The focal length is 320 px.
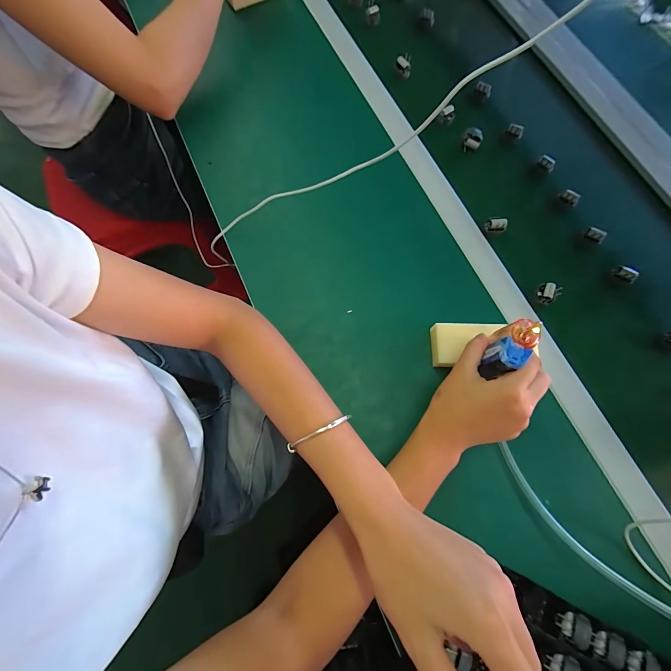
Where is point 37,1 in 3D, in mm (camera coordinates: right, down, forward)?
(-321, -359, 350)

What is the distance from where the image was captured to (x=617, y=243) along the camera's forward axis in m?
0.474

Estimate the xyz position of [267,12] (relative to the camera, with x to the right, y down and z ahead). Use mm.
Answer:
(-123, -582, 586)

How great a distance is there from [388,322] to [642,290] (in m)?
0.377

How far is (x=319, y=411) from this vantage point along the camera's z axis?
279mm

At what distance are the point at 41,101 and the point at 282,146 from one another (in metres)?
0.356

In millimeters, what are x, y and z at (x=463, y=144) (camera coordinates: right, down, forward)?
(203, -303, 515)

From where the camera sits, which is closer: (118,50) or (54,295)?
(54,295)

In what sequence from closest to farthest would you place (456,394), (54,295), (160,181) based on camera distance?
(54,295) < (456,394) < (160,181)

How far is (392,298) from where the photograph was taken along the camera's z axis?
16.82 inches

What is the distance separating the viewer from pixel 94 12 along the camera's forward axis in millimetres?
374

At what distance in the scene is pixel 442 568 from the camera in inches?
7.94

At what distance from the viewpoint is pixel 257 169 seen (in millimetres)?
508

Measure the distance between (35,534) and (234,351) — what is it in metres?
0.169

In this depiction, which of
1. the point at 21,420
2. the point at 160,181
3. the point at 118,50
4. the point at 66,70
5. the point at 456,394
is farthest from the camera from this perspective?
the point at 160,181

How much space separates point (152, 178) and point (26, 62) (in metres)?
0.212

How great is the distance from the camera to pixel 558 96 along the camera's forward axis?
0.548 meters

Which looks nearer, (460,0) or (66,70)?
(66,70)

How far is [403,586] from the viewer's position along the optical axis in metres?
0.207

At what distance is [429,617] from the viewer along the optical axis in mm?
193

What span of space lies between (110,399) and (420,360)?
32.4cm

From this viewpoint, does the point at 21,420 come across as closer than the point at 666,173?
Yes

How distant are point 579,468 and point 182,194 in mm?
820
